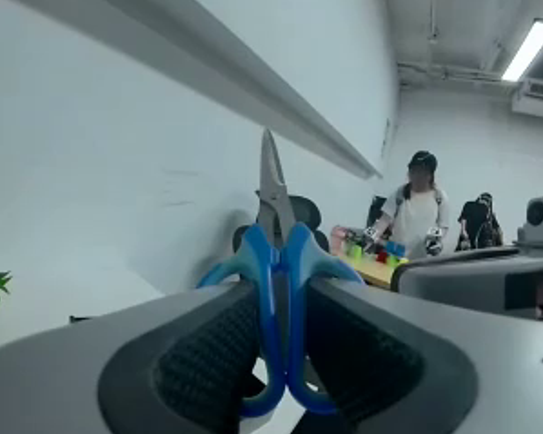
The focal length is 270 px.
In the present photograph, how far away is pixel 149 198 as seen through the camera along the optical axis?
2.461 ft

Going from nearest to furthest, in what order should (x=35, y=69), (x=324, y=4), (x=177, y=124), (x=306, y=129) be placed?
(x=35, y=69)
(x=177, y=124)
(x=324, y=4)
(x=306, y=129)

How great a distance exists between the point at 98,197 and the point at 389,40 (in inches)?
130.54

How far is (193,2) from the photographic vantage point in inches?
18.43

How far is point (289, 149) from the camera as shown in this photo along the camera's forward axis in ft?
4.63

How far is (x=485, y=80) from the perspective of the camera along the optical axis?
10.298 feet

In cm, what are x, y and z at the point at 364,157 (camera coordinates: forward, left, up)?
(254.1, -90.8, 56.4)

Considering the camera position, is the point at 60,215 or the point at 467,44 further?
the point at 467,44

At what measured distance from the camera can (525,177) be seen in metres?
3.52

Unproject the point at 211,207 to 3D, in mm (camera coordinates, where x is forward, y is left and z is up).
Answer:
(1009, 221, 30)

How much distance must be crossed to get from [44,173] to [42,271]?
23.0cm

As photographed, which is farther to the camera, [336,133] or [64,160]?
[336,133]

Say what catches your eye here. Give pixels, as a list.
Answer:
- blue handles (280,309)

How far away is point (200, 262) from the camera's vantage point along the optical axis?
3.483 feet

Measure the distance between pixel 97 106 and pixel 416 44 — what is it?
12.337ft

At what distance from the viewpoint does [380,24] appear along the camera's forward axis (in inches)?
79.29

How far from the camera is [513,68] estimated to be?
2281mm

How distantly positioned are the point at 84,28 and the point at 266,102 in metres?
0.77
